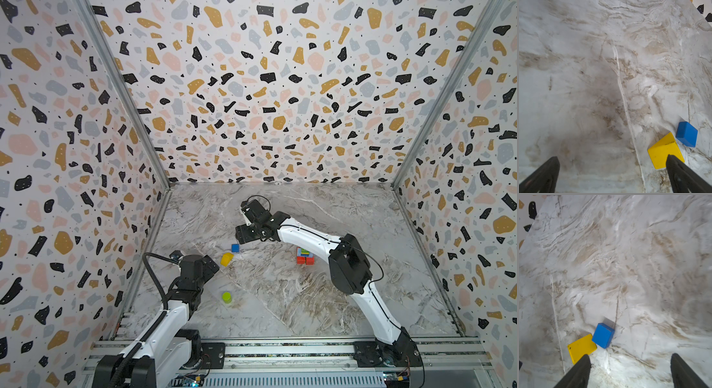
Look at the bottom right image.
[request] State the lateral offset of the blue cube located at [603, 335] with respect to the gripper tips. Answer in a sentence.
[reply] The left/right gap between the gripper fingers and the blue cube located at [603, 335] measures 45 mm to the left.
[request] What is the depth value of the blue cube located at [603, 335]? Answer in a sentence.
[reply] Measured from the camera, the blue cube located at [603, 335] is 192 mm away.
